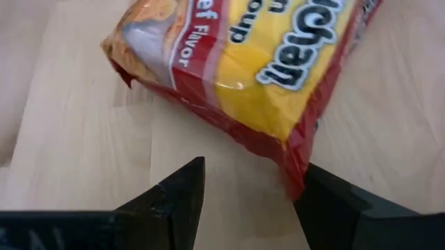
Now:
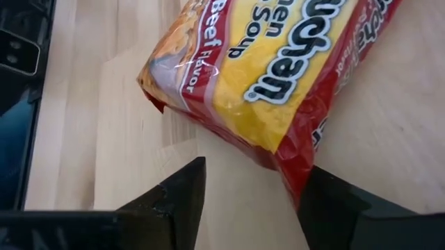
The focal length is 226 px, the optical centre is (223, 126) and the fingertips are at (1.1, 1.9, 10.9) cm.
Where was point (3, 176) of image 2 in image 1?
out of view
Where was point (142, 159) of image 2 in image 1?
[86, 116]
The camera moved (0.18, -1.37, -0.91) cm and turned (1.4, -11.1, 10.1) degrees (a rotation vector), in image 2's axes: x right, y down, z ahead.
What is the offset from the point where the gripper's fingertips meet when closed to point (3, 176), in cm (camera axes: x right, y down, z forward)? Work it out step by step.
In image 1: out of view, so can't triangulate
Estimated depth ≈ 21.7 cm
Right of the camera ≈ -21.4 cm
Down from the camera ≈ 4.8 cm
From the fingertips = (right, down, depth) − fingertips = (-21.4, 4.8, 21.7) − (1.1, 1.9, 10.9) = (-22.5, 2.9, 10.8) cm
Between the fingers? no
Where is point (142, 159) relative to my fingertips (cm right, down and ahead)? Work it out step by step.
In image 1: (86, 116)
Lens distortion: small
Corrected for the turn = (86, 116) rotated by (-1.4, 11.1, -10.1) degrees = (141, 141)
Disparity in y = 141 − 159 = -18 px
Pixels from centre = 141 − 126 = 15 px
Depth = (focal length × move down − pixels from centre × move ahead) / disparity = (226 × (-1.37) − 15 × (-0.91)) / (-18) = (-309.62 − (-13.65)) / (-18) = -295.97 / (-18) = 16.4 cm
Right of the camera = (x − centre x) × depth / focal length = (142 − 223) × 16.4 / 226 = -5.9 cm
Down from the camera = (y − centre y) × depth / focal length = (159 − 126) × 16.4 / 226 = 2.4 cm
From the fingertips = (right, down, depth) − fingertips = (-5.9, 2.4, 16.4) − (1.1, 1.9, 10.9) = (-7.0, 0.5, 5.5) cm
Between the fingers? no
